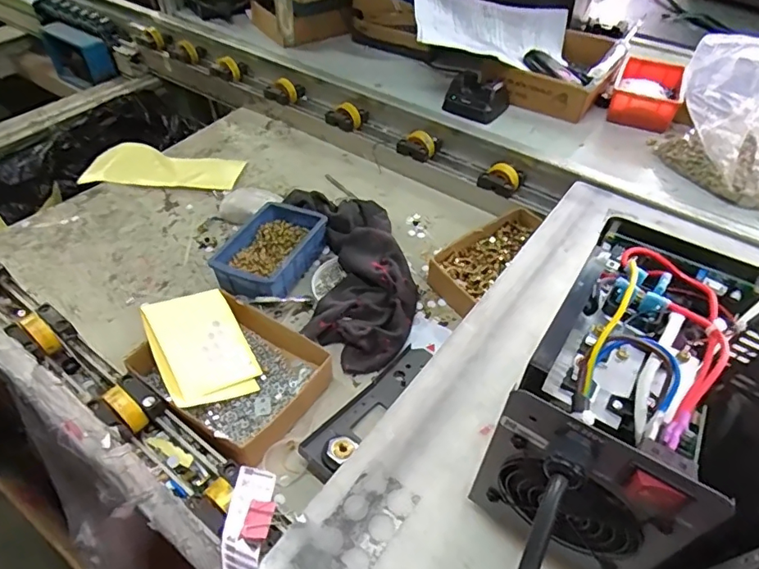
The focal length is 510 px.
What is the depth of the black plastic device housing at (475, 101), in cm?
80.6
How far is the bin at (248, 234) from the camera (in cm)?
66.1
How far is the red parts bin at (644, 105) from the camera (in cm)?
81.7
